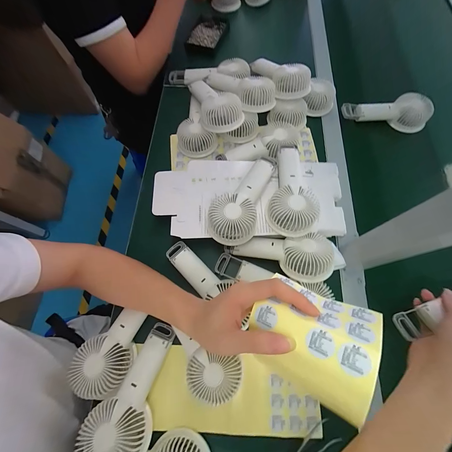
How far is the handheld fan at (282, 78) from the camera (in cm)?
50.8
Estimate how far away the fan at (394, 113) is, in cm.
50.6
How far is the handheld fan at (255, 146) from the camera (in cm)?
45.8
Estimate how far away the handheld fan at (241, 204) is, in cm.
38.8
